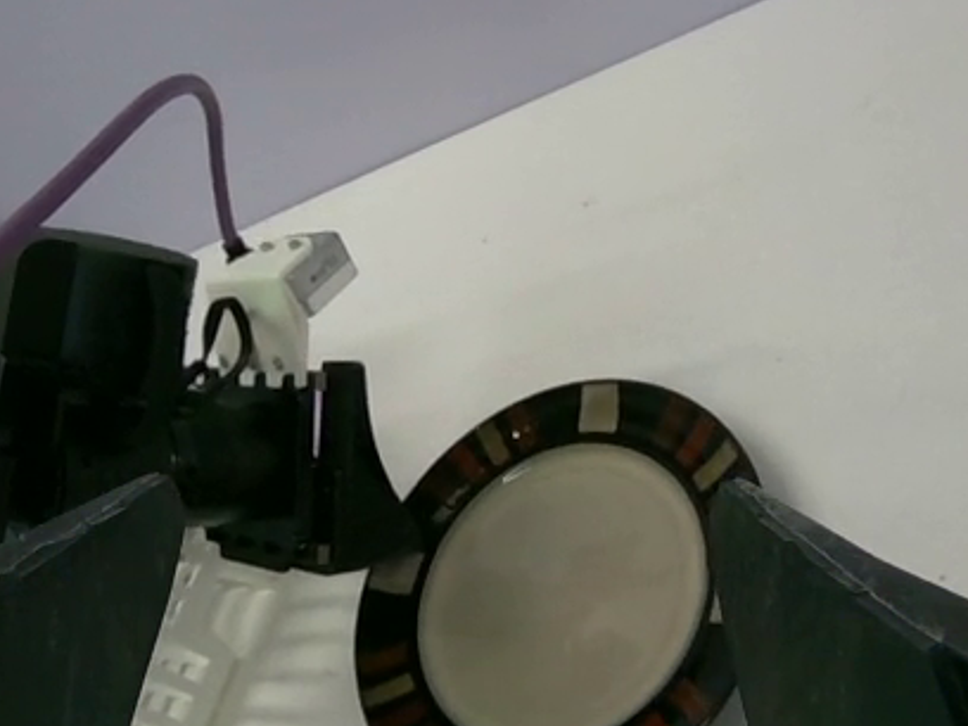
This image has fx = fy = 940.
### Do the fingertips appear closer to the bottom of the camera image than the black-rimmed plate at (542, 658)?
no

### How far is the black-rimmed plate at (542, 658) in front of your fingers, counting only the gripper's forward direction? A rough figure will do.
10 cm

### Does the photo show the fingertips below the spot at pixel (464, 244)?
yes

